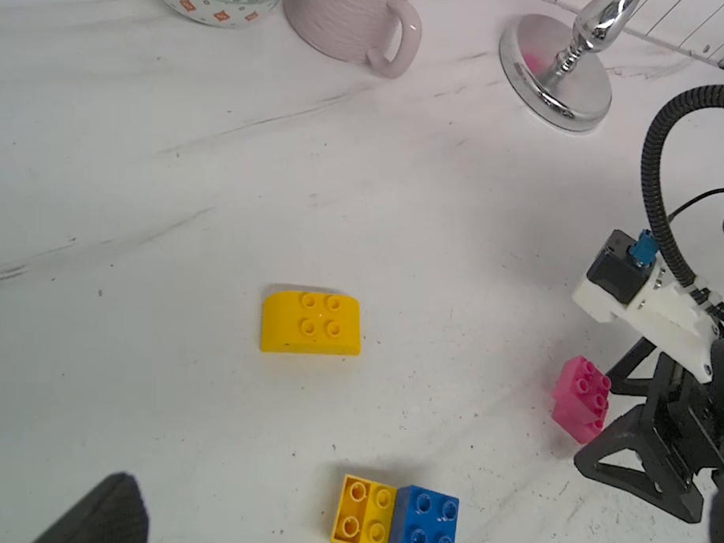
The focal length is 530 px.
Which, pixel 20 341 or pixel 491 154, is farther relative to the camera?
pixel 491 154

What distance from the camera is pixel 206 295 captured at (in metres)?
0.34

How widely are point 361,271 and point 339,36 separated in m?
0.19

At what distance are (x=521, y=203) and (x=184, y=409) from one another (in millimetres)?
318

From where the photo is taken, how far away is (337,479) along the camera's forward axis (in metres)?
0.33

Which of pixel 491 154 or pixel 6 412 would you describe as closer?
pixel 6 412

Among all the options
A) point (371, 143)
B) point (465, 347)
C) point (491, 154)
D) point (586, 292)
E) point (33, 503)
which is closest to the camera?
point (33, 503)

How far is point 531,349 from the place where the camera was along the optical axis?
41.8 centimetres

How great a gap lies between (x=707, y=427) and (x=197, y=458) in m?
0.28

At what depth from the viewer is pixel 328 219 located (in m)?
0.39

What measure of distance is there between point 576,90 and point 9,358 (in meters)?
0.53

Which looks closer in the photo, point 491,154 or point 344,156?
point 344,156

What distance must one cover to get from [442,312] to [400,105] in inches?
7.04

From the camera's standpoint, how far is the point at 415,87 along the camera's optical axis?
476 millimetres

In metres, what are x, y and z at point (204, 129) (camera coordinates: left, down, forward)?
(0.107, -0.095, 0.379)

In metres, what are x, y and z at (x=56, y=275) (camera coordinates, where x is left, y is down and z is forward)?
(0.162, -0.001, 0.314)

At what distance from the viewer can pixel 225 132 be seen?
0.39m

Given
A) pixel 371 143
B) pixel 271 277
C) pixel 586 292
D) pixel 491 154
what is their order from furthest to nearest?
pixel 491 154, pixel 371 143, pixel 271 277, pixel 586 292

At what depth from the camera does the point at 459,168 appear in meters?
0.46

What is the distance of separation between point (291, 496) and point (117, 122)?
0.791 ft

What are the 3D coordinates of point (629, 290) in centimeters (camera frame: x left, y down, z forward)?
(-15.8, 1.0, 29.8)

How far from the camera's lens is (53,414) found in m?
0.29

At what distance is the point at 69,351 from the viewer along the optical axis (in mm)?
304
